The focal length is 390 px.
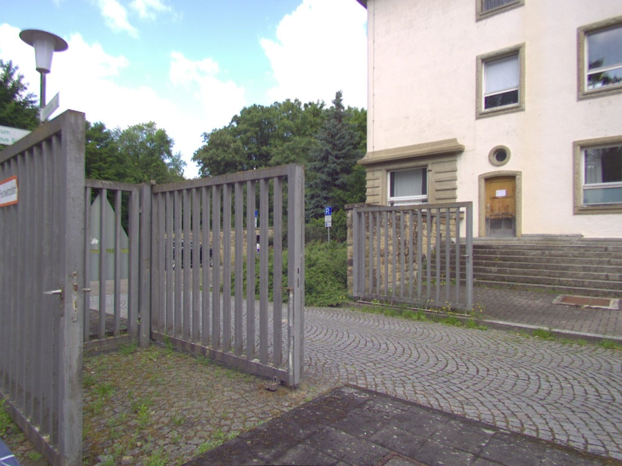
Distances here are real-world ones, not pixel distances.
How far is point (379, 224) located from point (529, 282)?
15.1 feet

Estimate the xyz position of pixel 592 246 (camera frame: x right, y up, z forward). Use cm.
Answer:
(749, -35, 1098)

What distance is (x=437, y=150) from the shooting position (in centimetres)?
1507

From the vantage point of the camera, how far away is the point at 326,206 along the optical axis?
23643 millimetres

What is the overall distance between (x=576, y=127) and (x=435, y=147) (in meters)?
4.34

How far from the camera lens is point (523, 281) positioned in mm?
10670

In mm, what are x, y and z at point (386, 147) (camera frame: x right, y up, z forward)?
(3146, 3516, 16739)

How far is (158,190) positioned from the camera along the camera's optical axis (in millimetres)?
5130

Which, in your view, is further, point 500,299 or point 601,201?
point 601,201

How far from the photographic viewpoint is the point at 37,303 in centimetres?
903

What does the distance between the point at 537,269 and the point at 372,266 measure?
181 inches

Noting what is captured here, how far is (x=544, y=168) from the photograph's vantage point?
43.6ft

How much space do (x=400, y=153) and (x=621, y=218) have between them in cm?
727

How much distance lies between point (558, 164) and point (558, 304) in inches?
243

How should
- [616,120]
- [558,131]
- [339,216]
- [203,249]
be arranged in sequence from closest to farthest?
[203,249]
[616,120]
[558,131]
[339,216]

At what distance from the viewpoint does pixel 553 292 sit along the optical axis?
394 inches

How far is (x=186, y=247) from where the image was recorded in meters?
4.81

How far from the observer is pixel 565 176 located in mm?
12919

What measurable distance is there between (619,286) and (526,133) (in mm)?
6063

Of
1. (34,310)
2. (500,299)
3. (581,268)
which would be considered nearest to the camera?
(34,310)

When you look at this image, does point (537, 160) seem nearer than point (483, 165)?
Yes

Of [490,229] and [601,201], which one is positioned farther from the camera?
[490,229]

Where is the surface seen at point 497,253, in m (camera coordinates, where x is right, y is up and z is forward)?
(5.56, -0.60, 12.11)
